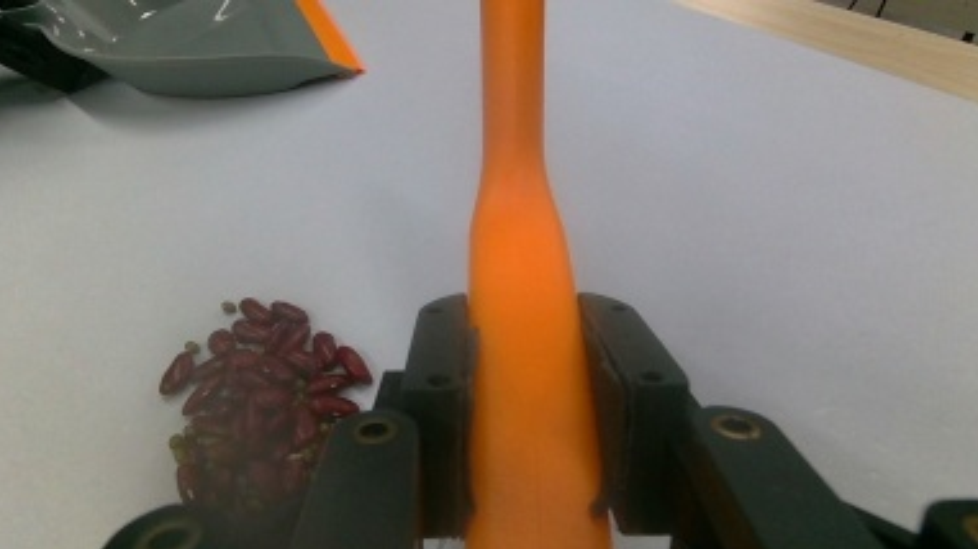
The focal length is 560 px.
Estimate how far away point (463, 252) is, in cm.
21.7
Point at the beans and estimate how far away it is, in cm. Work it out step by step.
Position in the image: (255, 396)
Edges: (183, 495), (309, 327)
Size in pixels = sqrt((309 - 183)^2 + (495 - 327)^2) = 210 px
Real size ≈ 6.5 cm
Depth = focal length * real size / size in pixels = 560 * 6.5 / 210 = 17.3 cm
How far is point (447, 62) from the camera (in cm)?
31.0
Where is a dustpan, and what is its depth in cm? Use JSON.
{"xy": [191, 39], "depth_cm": 33.7}
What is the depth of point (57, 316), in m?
0.210
